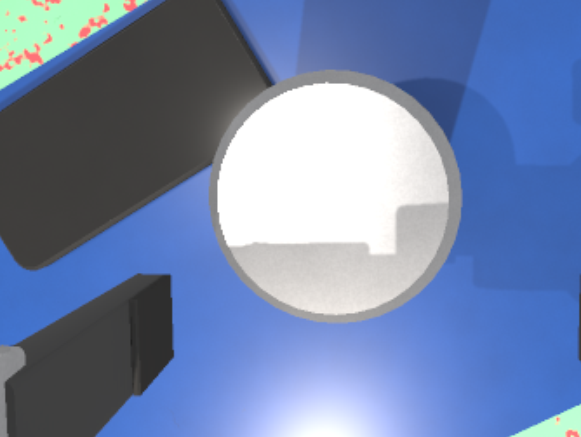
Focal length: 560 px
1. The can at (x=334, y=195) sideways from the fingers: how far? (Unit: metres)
Left by 0.011m.
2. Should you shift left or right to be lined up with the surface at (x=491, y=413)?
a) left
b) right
b) right
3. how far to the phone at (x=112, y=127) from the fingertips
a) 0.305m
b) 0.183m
b) 0.183m
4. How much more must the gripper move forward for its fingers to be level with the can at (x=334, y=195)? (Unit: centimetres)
1.7cm.
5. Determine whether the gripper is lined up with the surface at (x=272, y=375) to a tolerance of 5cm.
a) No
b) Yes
a) No
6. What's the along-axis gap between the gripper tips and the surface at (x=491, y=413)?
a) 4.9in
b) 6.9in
a) 4.9in
